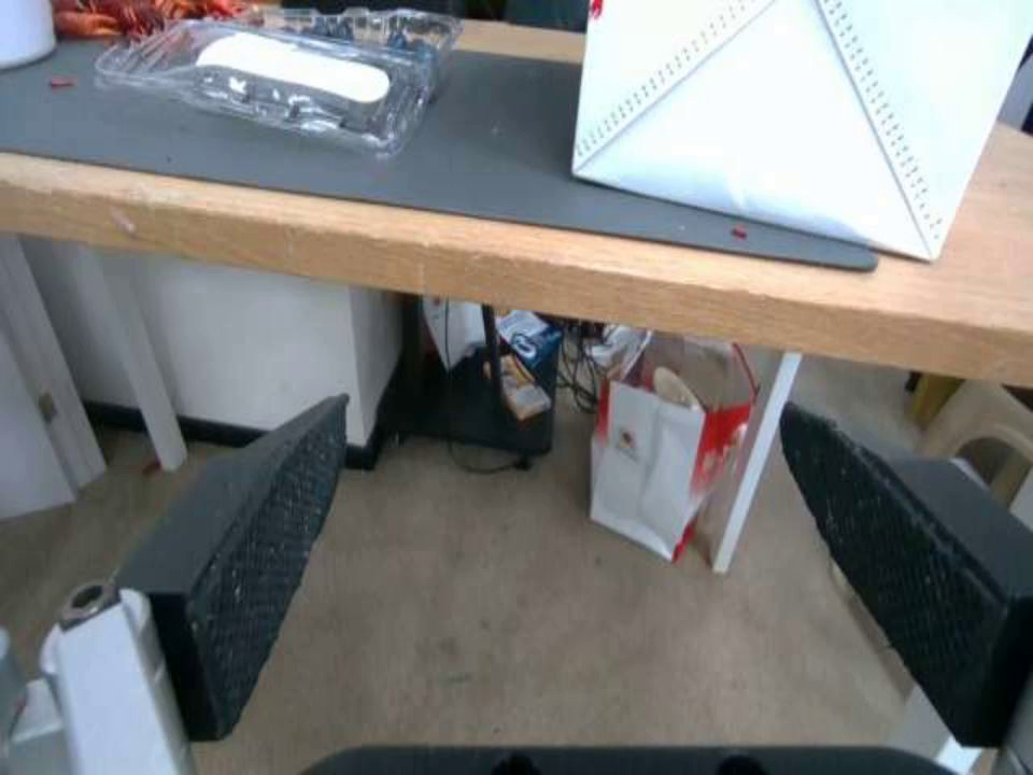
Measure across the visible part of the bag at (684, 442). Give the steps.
Actual size ≈ 29.9 cm
Edges: (599, 399), (731, 467)
Size in the image = √((731 − 599)² + (467 − 399)²) = 148 px
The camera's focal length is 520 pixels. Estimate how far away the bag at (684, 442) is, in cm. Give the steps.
Distance from the camera = focal length × actual size ÷ size in the image = 520 × 29.9 ÷ 148 = 105.1 cm
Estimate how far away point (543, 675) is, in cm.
100.0
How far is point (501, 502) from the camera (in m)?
1.258
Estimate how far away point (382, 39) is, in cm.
42.2
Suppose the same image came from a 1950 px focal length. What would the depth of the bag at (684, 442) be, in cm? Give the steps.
Distance from the camera = focal length × actual size ÷ size in the image = 1950 × 29.9 ÷ 148 = 394.0 cm
